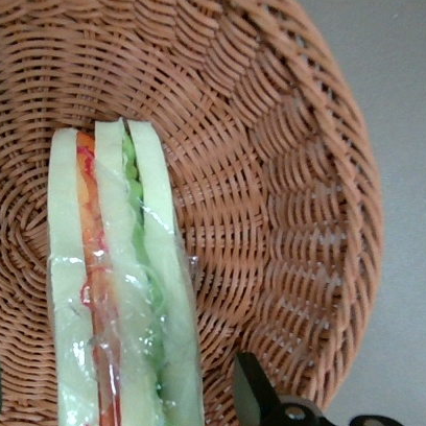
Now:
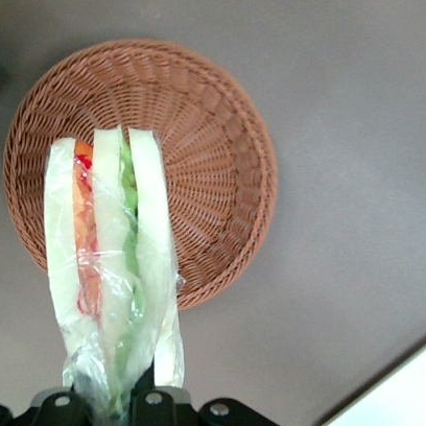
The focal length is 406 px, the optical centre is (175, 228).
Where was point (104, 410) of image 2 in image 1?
moved
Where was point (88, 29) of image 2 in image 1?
out of view
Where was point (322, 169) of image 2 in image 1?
out of view
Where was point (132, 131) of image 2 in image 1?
moved
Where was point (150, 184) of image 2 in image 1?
moved
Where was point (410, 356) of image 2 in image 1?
out of view
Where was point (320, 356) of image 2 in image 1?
out of view
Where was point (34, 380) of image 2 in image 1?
out of view
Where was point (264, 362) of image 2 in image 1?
out of view
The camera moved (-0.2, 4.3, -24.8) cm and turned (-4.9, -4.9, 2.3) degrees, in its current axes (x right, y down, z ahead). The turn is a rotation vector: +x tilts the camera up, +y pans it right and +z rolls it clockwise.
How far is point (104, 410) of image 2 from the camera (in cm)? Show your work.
Match in image 1: it moved, so can't triangulate
Depth by eye ≈ 12.0 cm
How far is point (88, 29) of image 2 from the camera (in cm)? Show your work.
Match in image 1: out of view, so can't triangulate
Depth by eye ≈ 43.9 cm
